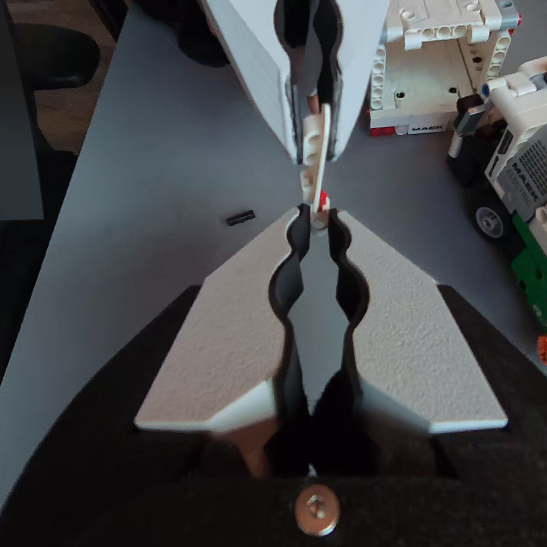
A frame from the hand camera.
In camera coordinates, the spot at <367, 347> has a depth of 0.077 m.
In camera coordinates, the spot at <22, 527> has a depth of 0.059 m.
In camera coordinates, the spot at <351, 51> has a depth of 0.107 m.
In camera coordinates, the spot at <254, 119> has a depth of 0.253 m.
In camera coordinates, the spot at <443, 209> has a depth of 0.201 m.
